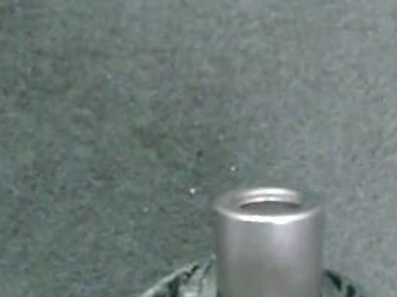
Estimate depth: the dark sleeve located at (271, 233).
Maybe 106 mm.

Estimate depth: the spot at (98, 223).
Maybe 168 mm.

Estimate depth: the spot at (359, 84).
Maybe 157 mm.

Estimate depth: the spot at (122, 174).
Maybe 167 mm.

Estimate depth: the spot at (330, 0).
Maybe 160 mm.

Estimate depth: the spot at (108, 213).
Maybe 167 mm.

